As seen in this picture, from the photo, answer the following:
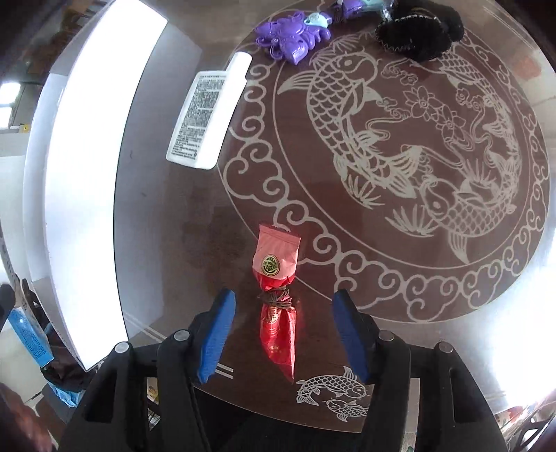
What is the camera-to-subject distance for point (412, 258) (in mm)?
140

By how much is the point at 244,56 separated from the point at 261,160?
3.69 inches

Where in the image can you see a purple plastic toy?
(292,38)

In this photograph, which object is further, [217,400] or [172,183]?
[217,400]

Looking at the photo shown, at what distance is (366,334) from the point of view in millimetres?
78

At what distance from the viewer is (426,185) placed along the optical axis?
12.8cm

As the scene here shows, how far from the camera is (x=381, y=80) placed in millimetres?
119

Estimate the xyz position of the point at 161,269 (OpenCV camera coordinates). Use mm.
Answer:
(-128, 33, 199)

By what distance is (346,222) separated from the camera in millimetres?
148

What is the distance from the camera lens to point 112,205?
20.0 cm

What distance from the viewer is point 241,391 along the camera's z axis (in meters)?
0.209

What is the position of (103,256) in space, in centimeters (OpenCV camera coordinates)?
(-22.4, 2.2, 19.9)

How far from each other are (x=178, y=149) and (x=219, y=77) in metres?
0.069

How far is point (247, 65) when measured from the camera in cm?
13.0

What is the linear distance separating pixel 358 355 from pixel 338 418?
8.32 inches

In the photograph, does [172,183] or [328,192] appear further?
[172,183]

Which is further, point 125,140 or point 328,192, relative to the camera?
point 125,140

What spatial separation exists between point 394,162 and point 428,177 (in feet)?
0.098
